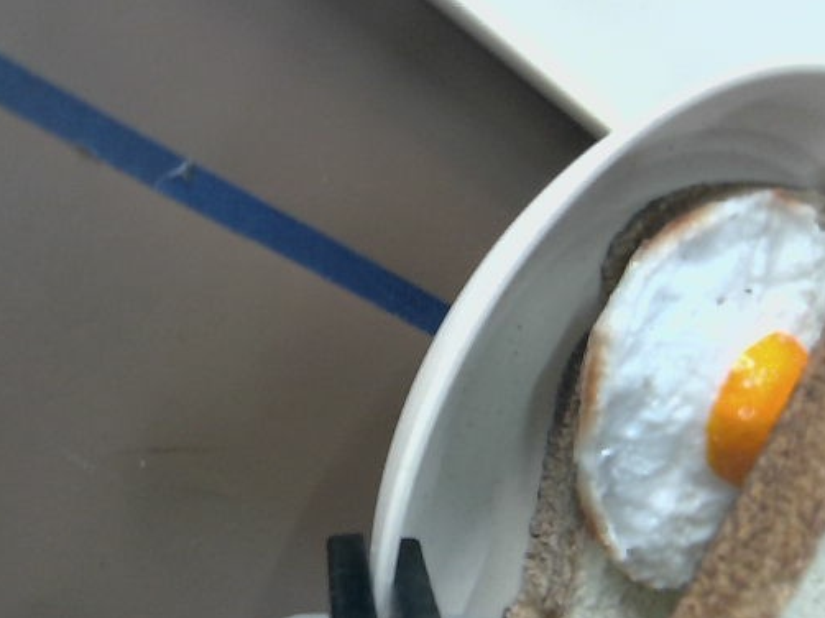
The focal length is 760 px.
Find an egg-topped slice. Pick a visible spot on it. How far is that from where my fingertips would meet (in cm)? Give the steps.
Where the fingertips would meet: at (370, 587), depth: about 16.0 cm
Egg-topped slice: at (707, 329), depth: about 14.7 cm
Forward = object depth - fingertip depth = 14.7 - 16.0 = -1.3 cm
Right of the fingertips: about 6.4 cm
Down from the fingertips: about -5.5 cm
Distance = sqrt(forward^2 + right^2 + down^2) = sqrt((-1.3)^2 + 6.4^2 + (-5.5)^2) = 8.5 cm
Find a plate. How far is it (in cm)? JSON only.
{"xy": [462, 472], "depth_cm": 16.1}
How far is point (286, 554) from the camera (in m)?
0.232
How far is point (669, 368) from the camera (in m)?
0.145
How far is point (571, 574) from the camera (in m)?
0.162
